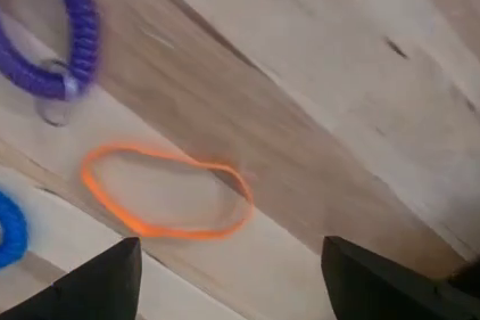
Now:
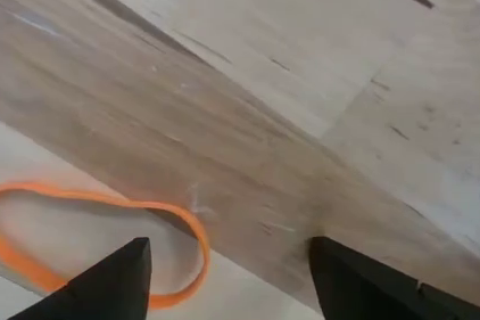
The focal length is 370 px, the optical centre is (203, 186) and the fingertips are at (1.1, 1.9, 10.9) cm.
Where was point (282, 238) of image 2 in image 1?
[298, 197]
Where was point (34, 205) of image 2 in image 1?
[130, 162]
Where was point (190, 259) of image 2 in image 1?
[230, 206]
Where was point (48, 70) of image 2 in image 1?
[160, 70]
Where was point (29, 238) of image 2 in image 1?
[120, 186]
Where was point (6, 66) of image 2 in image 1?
[131, 64]
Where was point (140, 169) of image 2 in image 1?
[209, 141]
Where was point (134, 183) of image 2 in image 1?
[203, 151]
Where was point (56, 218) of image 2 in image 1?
[142, 172]
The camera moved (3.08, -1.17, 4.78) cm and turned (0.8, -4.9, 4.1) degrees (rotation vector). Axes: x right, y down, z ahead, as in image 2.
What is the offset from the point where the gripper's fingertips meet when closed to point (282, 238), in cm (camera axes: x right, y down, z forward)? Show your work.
Match in image 1: (298, 197)
Lens distortion: small
Corrected for the turn = (298, 197) rotated by (-0.8, 4.9, -4.1) degrees = (333, 194)
Disparity in x = 333 - 282 = 51 px
Pixels from centre = 333 - 203 = 130 px
Depth = (focal length * move right - pixels from centre * move ahead) / disparity = (370 * 3.08 - 130 * 4.78) / 51 = (1139.6 - 621.4) / 51 = 518.2 / 51 = 10.2 cm
Right of the camera = (x - centre x) * depth / focal length = (282 - 203) * 10.2 / 370 = 2.2 cm
Down from the camera = (y - centre y) * depth / focal length = (238 - 186) * 10.2 / 370 = 1.4 cm
Offset = (right, down, depth) - fingertips = (2.2, 1.4, 10.2) - (1.1, 1.9, 10.9) = (1.1, -0.5, -0.7) cm
Would the fingertips close on that exact spot? yes
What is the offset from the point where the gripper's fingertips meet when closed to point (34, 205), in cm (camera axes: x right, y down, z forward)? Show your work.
Match in image 1: (130, 162)
Lens distortion: small
Corrected for the turn = (130, 162) rotated by (-0.8, 4.9, -4.1) degrees = (161, 172)
Disparity in x = 161 - 34 = 127 px
Pixels from centre = 161 - 203 = -42 px
Depth = (focal length * move right - pixels from centre * move ahead) / disparity = (370 * 3.08 - (-42) * 4.78) / 127 = (1139.6 - (-200.76)) / 127 = 1340.36 / 127 = 10.6 cm
Right of the camera = (x - centre x) * depth / focal length = (34 - 203) * 10.6 / 370 = -4.8 cm
Down from the camera = (y - centre y) * depth / focal length = (205 - 186) * 10.6 / 370 = 0.5 cm
Offset = (right, down, depth) - fingertips = (-4.8, 0.5, 10.6) - (1.1, 1.9, 10.9) = (-5.9, -1.4, -0.3) cm
Would the fingertips close on that exact spot? no
